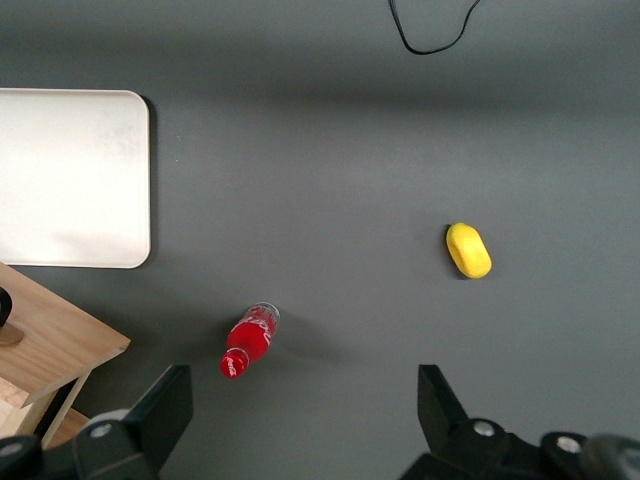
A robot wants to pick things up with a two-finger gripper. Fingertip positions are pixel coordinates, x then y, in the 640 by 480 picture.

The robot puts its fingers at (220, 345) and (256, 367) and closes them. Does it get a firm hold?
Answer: Yes

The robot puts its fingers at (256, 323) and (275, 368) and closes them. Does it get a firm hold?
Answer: No

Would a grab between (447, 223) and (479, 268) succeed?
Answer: No

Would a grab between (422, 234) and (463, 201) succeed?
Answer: No

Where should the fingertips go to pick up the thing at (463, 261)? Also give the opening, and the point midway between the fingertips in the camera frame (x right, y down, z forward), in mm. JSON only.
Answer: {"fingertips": [[443, 262], [487, 240]], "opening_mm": 74, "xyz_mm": [209, 17, 573]}

